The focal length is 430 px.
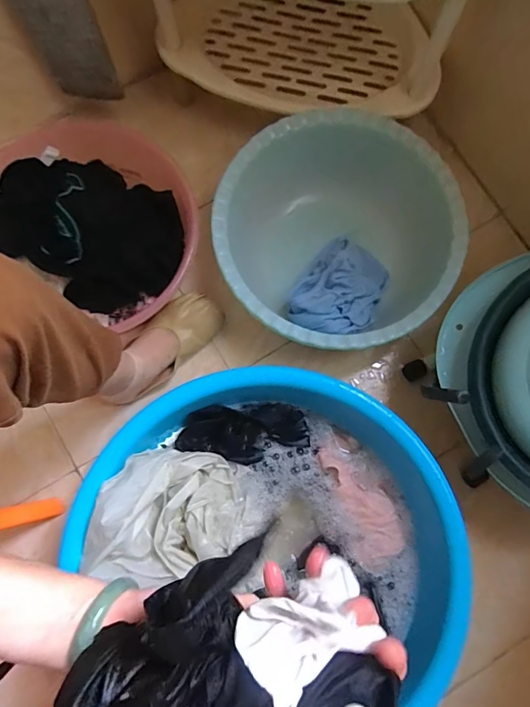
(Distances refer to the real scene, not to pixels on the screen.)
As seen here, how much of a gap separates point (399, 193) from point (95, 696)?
75.6 centimetres

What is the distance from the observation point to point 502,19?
0.63m

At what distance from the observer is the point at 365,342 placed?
2.046 ft

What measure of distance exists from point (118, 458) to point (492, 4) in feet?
2.61

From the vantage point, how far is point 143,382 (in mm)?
657

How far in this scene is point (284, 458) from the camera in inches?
24.06

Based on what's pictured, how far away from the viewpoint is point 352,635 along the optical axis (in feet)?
0.83

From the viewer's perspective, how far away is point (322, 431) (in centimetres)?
62.7

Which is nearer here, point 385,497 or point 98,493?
point 98,493

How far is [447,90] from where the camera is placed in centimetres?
74.4

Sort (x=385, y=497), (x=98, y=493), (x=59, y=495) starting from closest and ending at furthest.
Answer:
(x=98, y=493), (x=385, y=497), (x=59, y=495)

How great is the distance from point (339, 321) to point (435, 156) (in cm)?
29.8

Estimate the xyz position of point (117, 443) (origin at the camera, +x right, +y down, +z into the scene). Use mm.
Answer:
(-188, 116, 546)

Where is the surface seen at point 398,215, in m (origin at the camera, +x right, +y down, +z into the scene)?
(0.229, -0.233, 0.750)

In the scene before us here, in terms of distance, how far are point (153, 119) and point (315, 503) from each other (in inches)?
29.75

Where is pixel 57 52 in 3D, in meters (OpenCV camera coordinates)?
(-0.325, -0.470, 0.720)

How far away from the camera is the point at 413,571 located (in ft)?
1.88

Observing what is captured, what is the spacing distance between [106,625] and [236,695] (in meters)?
0.10

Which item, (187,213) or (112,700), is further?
(187,213)

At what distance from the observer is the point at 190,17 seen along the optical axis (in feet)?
2.60

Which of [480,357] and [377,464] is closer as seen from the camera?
[480,357]

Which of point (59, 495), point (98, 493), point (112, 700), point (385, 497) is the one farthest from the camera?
point (59, 495)

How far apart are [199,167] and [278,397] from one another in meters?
0.48
